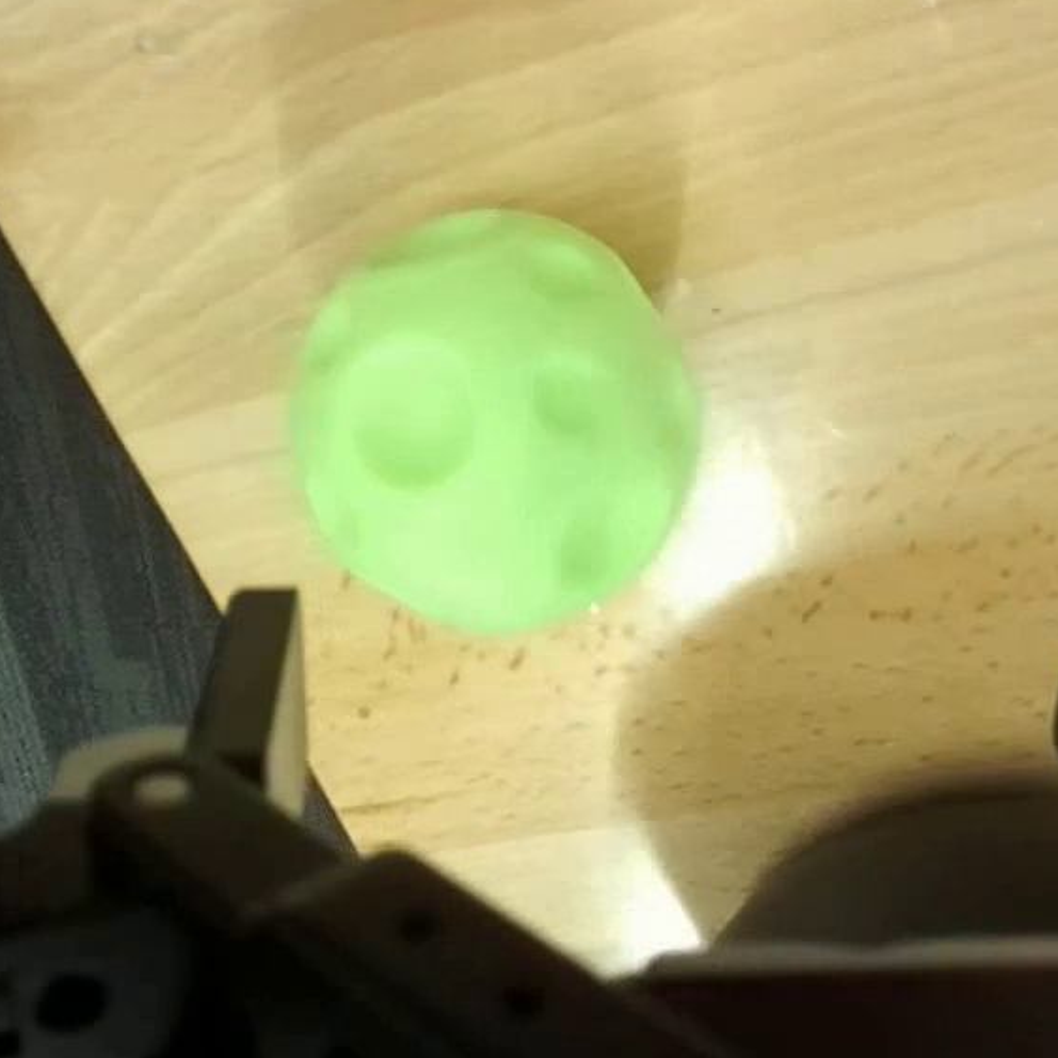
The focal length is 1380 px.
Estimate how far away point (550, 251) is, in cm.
20.8
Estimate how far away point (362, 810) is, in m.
0.308
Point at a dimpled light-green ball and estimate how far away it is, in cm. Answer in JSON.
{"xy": [496, 420], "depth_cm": 19.2}
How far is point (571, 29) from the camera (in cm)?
20.8
